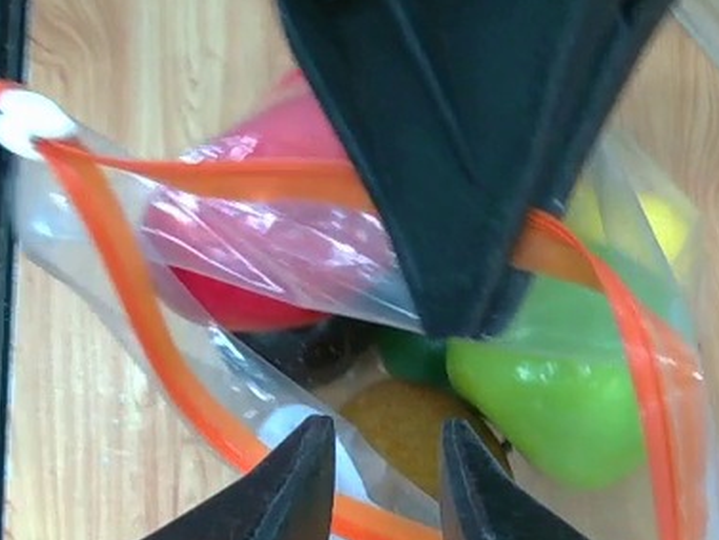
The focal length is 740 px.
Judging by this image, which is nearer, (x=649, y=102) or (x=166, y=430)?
(x=166, y=430)

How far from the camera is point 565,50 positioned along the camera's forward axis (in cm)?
12.3

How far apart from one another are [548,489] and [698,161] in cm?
19.6

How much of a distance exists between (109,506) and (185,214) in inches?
6.96

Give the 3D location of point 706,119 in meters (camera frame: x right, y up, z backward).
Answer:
(0.189, 0.082, -0.397)

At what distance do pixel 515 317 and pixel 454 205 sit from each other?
0.03m

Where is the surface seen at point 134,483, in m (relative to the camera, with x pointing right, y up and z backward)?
(-0.094, -0.090, -0.312)

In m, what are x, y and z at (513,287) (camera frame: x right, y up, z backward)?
(0.032, -0.004, -0.152)

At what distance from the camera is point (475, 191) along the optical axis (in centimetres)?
14.4

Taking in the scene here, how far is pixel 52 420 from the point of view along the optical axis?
0.32 meters

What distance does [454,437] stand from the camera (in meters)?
0.13

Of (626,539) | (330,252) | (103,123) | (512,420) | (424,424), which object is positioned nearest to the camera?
(330,252)

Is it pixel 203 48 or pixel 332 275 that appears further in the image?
pixel 203 48

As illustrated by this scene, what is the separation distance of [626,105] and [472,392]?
0.729ft

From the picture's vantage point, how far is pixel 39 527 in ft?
1.00

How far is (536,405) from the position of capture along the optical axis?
23.1 centimetres

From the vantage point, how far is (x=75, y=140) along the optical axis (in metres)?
0.18

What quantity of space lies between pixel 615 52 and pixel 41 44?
13.24 inches

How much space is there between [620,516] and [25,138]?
273 mm

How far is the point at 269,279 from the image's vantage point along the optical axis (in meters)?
0.19

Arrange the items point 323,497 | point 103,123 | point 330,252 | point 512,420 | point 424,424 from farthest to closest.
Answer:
1. point 103,123
2. point 424,424
3. point 512,420
4. point 330,252
5. point 323,497

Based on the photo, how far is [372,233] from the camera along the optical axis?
178 mm

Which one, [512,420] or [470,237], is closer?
[470,237]
